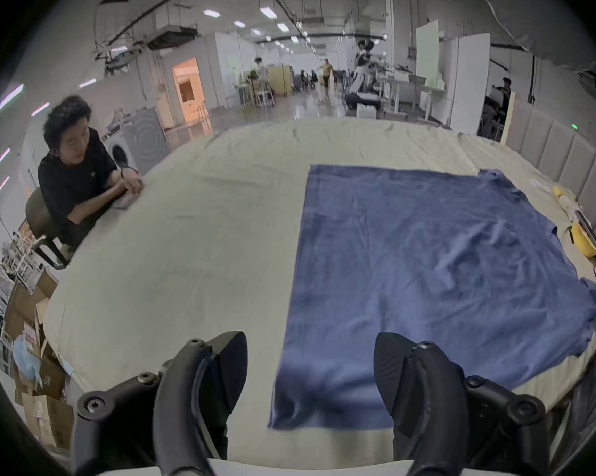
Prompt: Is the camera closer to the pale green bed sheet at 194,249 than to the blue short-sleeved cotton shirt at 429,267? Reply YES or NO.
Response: NO

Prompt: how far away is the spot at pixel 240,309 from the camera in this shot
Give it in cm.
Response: Roughly 21.7 centimeters

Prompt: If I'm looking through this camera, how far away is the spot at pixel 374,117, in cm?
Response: Roughly 273.6 centimeters

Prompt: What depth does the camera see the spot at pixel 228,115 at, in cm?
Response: Roughly 452.3 centimeters

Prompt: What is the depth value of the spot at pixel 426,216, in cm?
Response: Roughly 29.2 centimeters

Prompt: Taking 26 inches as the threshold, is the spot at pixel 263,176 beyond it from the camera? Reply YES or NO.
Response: NO

